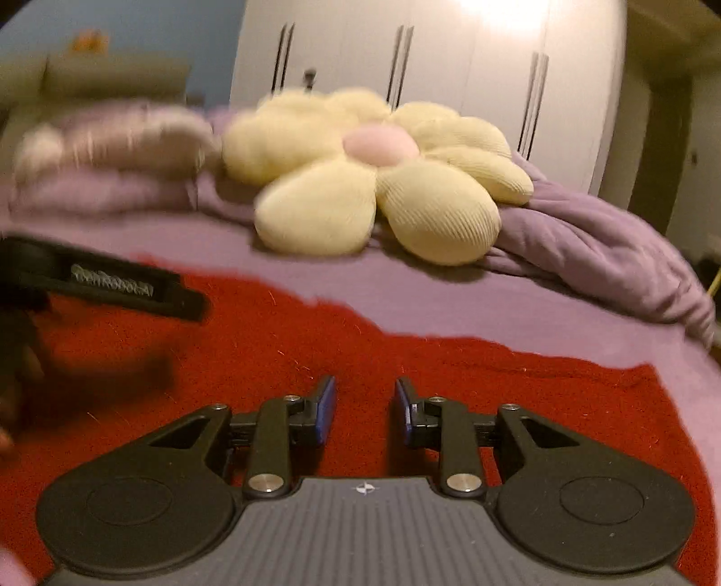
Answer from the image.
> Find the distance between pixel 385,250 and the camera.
47.0 cm, roughly.
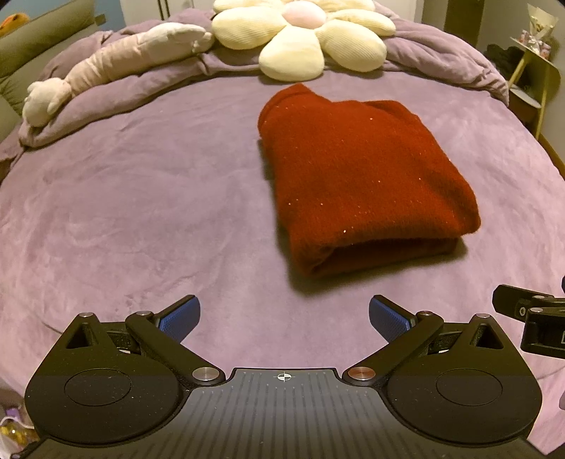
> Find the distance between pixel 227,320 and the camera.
24.6 cm, roughly.
